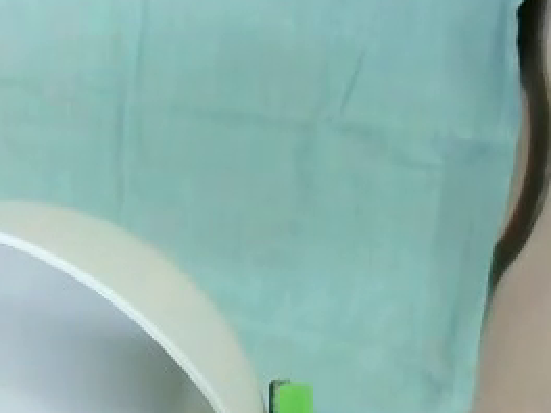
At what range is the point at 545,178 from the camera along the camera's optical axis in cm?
34.2

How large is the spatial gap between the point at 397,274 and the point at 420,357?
0.047 m

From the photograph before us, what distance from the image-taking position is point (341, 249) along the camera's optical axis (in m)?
0.400

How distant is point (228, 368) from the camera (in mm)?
126

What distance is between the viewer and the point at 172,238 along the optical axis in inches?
16.31

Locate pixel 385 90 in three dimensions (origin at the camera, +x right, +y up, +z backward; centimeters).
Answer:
(5.4, 5.7, -37.1)

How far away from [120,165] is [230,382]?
0.300m

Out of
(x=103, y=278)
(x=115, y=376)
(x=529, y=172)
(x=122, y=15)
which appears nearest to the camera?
(x=103, y=278)

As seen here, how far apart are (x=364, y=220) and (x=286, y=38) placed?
101 millimetres

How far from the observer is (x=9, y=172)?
1.384ft

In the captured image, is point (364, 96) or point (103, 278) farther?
point (364, 96)

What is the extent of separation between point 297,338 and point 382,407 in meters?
0.061

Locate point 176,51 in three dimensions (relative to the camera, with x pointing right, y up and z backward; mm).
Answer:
(-51, 80, -385)

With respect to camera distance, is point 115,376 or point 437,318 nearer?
point 115,376

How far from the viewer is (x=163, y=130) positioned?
39.9cm

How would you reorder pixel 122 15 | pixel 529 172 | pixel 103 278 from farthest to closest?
pixel 122 15
pixel 529 172
pixel 103 278

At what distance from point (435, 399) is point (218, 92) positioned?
199 millimetres

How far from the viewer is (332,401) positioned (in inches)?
16.10

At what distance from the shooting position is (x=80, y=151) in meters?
0.410

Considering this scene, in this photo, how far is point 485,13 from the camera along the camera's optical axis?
348 mm

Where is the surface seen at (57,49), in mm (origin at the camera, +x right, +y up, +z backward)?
(-118, 86, -396)

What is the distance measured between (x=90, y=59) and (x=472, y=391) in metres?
0.280

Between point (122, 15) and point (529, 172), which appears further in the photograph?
point (122, 15)
